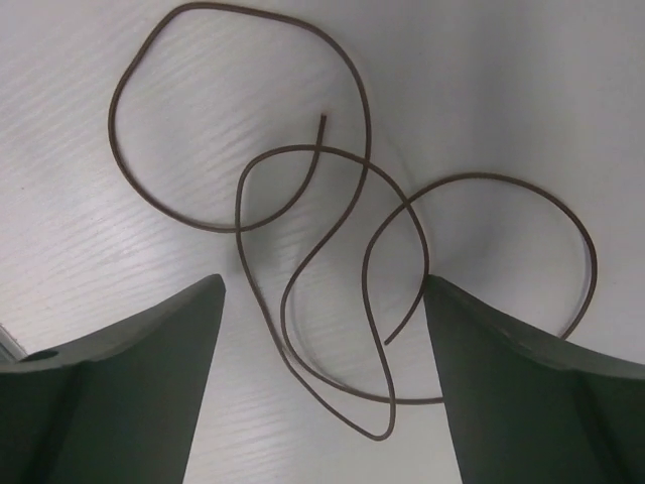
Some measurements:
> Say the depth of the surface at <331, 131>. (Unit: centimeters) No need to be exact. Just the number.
13
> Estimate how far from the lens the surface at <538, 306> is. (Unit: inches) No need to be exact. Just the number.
6
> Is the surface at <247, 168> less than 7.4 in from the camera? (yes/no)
Yes
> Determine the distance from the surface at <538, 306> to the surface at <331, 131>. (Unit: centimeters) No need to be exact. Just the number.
10
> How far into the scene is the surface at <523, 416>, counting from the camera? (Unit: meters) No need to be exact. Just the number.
0.08
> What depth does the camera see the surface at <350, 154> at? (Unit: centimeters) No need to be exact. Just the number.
13
